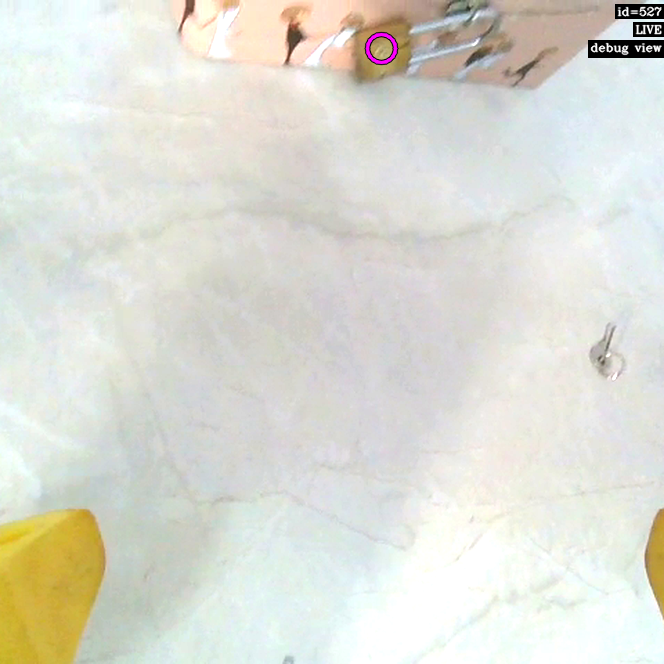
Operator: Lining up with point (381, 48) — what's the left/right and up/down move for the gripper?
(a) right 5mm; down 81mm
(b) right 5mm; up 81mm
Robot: (b)
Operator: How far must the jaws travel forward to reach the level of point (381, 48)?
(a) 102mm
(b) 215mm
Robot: (b)
